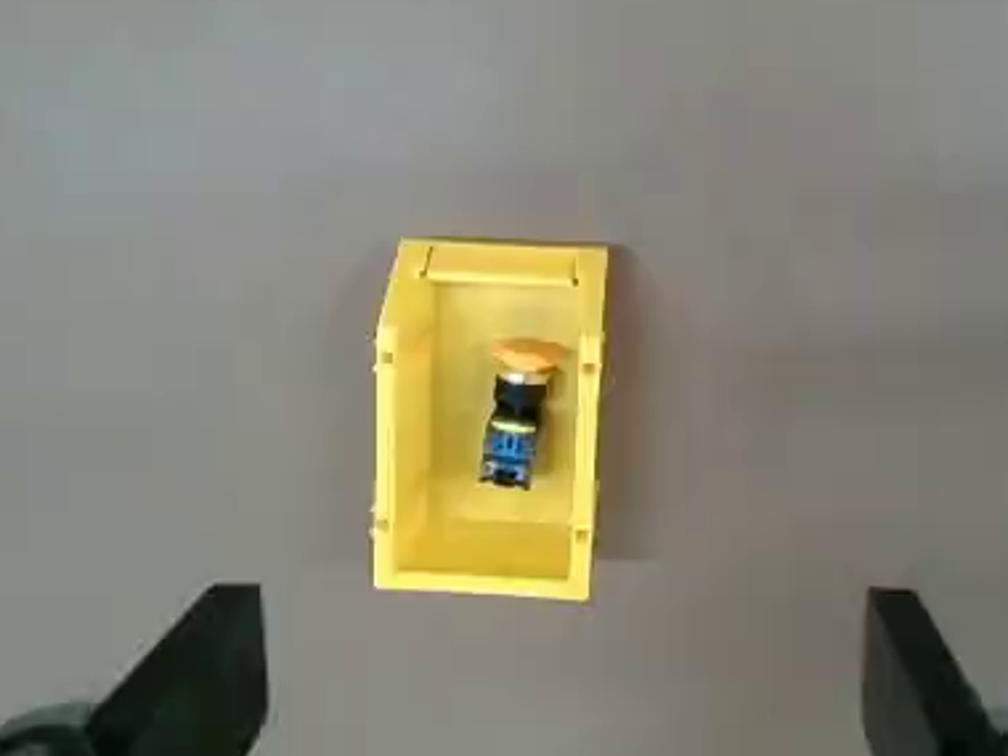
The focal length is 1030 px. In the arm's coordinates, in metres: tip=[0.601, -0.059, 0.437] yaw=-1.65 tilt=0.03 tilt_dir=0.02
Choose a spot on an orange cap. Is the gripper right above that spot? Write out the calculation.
Orange cap: at (529, 356)
Going straight down, the gripper lands at: (626, 284)
Gap right in the image ≈ -0.053 m
Gap up in the image ≈ -0.038 m
Image right, in the arm's axes = (cos(yaw), sin(yaw)) = (cos(-1.65), sin(-1.65)) = (-0.079, -0.997)
Image up, in the arm's axes = (-sin(yaw), cos(yaw)) = (0.997, -0.079)
Move = gap right · image right + gap up · image up = -0.053 · (-0.079, -0.997) + (-0.038) · (0.997, -0.079) = (-0.034, 0.056) m
Target = tip + move = (0.601, -0.059) + (-0.034, 0.056) = (0.567, -0.003) m
Length of the move = √((-0.034)² + 0.056²) = 0.066 m
Lined up (within 0.02 m)? 0.066 ≥ 0.02, so no
